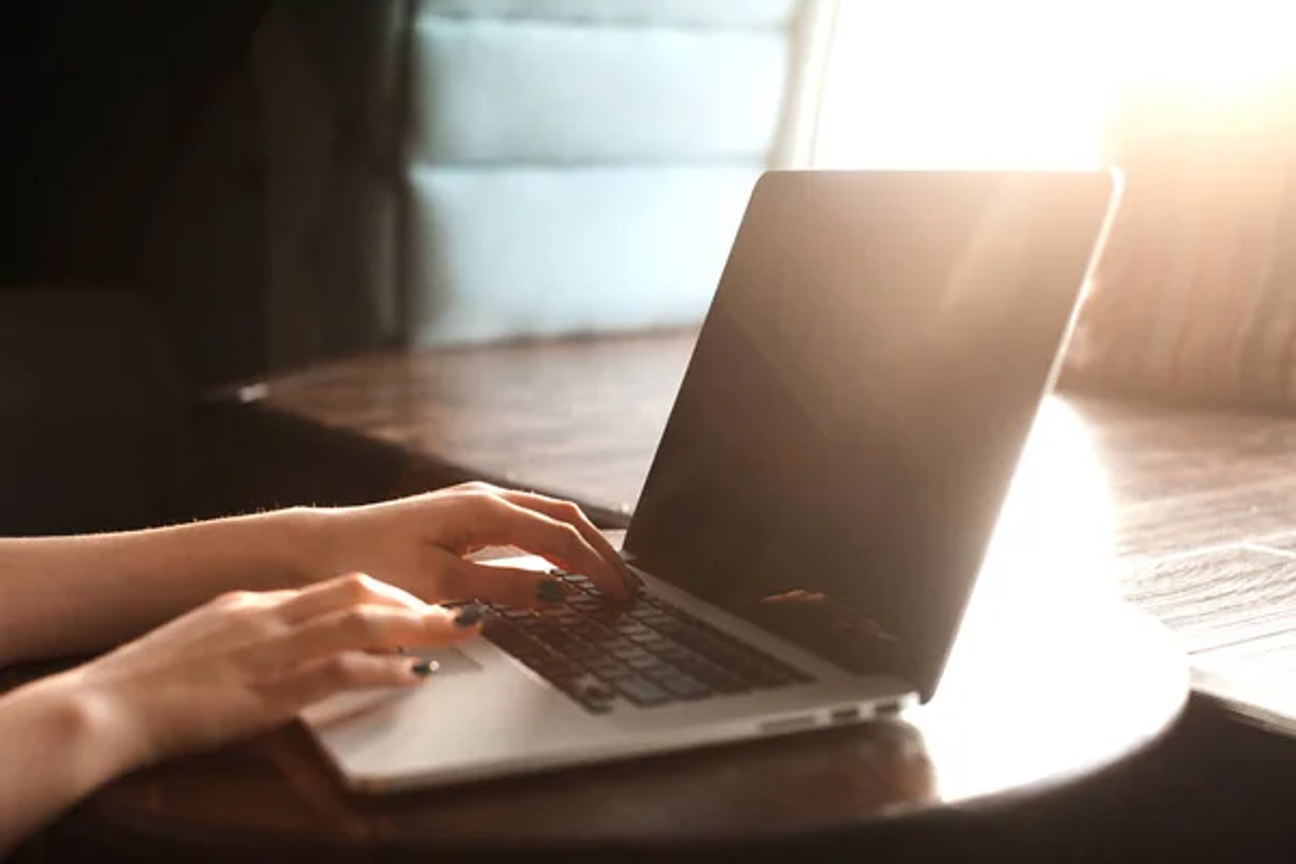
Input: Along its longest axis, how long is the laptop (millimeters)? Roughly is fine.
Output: 360 mm
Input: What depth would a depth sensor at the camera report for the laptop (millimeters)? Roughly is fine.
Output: 1005 mm
